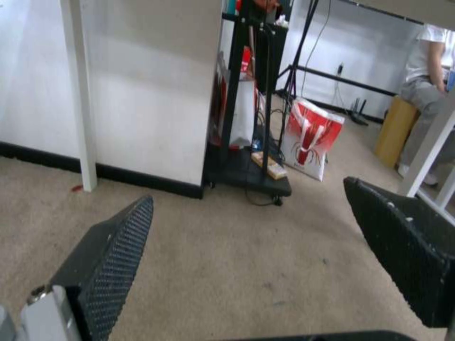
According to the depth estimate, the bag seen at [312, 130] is 1.29 metres from the camera.
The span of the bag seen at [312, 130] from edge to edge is 0.26 metres.
